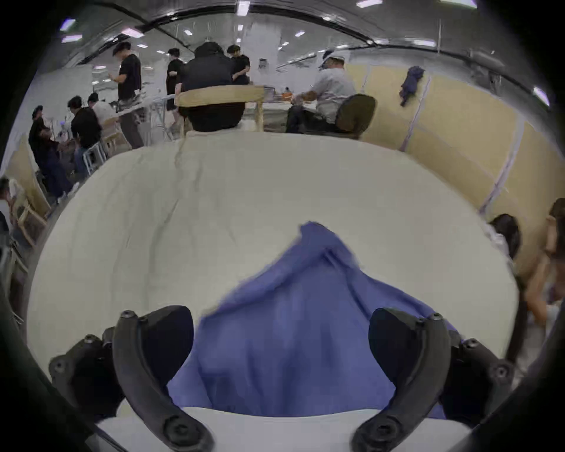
How far into the scene is the spot at pixel (289, 137), counting from the camera, in inches? Answer in JSON.
=> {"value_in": 25.9}
How far does the spot at pixel (346, 112) lie from the point of view of this shot, in inches? Answer in JSON.
=> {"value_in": 40.1}
what is distance of the spot at pixel (160, 101) to the camera
Use inches. Answer in JSON.
=> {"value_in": 33.1}
Given the spot at pixel (386, 214) and the spot at pixel (372, 346), return the one closer to the camera. Answer in JSON.
=> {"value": "spot at pixel (372, 346)"}
